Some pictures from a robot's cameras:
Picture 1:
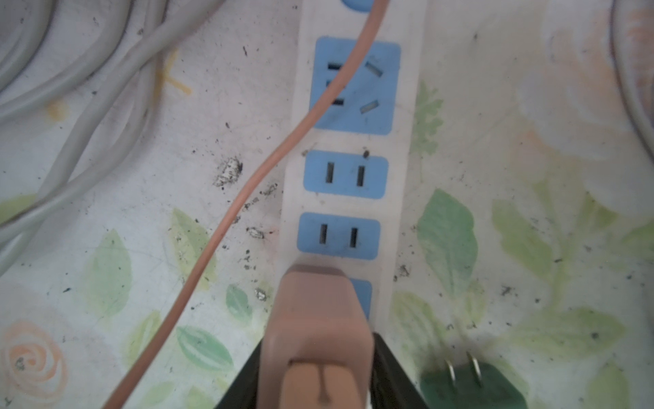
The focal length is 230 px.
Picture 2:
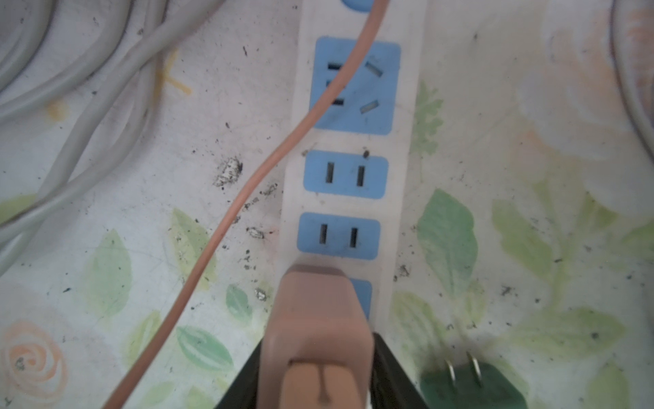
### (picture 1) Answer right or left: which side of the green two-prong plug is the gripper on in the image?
left

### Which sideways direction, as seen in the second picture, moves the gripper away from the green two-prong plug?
left

